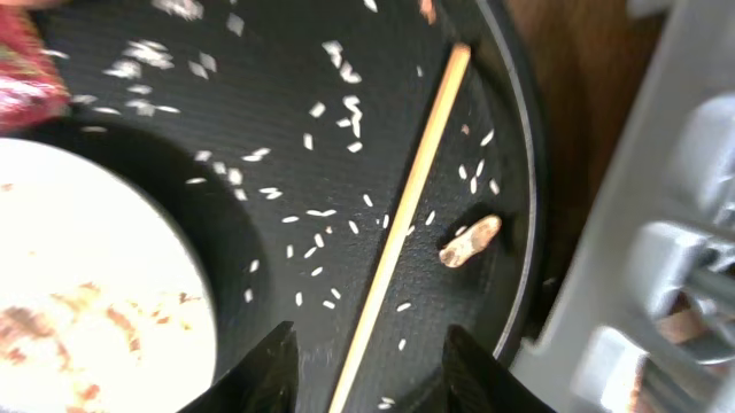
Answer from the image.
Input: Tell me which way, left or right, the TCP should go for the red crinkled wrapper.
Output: left
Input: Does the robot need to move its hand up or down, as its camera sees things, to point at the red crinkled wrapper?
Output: up
